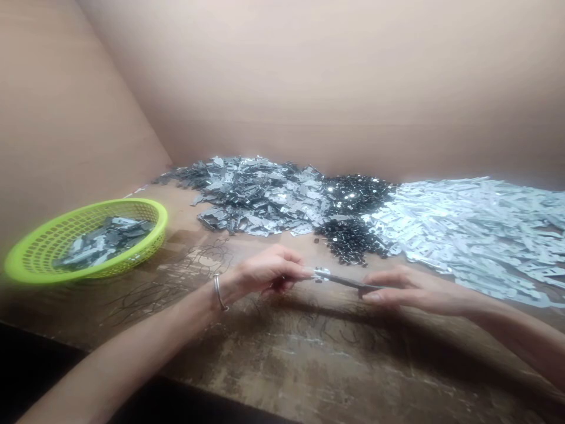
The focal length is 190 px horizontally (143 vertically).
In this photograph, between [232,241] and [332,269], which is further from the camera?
[232,241]

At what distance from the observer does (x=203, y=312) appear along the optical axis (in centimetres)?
20.5

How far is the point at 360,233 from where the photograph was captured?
38.4 cm

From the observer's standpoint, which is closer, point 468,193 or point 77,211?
point 77,211

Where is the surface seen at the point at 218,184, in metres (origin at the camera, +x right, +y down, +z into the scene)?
(-0.175, -0.099, 0.499)

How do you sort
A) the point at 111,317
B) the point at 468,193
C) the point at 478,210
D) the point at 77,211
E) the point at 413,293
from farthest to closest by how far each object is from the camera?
the point at 468,193
the point at 478,210
the point at 77,211
the point at 111,317
the point at 413,293

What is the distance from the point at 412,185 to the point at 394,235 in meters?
0.268

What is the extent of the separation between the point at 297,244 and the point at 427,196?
380 millimetres

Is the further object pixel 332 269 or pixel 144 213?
pixel 144 213

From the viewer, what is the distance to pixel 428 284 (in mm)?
206

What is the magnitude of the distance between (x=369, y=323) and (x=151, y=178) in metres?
0.736

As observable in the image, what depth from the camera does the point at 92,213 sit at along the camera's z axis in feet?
1.229

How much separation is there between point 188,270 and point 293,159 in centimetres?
46.1

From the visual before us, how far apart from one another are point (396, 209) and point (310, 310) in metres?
0.340

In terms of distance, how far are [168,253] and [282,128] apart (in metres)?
0.475

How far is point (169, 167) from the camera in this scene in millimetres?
655

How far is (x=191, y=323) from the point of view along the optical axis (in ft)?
0.650

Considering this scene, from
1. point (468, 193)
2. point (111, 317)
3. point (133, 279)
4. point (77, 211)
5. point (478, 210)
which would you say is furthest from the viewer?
point (468, 193)

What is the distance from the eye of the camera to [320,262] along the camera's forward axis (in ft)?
1.135

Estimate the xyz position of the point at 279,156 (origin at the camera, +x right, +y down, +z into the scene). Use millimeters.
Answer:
(-11, -221, 559)

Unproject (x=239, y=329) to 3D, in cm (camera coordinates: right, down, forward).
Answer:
(-6.1, 21.6, 25.7)

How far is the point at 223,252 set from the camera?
36.4cm

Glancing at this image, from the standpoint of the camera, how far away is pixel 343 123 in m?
0.437
